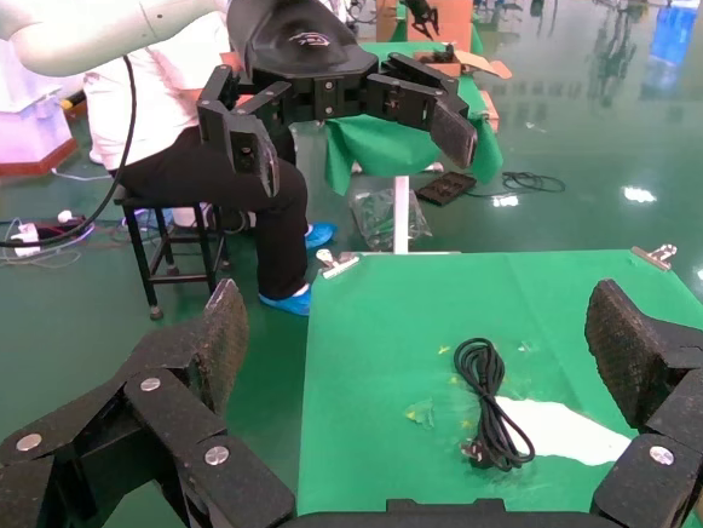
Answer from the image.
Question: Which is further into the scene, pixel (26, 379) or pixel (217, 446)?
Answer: pixel (26, 379)

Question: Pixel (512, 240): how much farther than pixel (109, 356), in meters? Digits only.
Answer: 0.24

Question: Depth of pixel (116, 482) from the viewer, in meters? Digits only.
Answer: 0.10

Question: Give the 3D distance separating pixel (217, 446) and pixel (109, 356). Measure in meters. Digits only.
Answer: 1.54

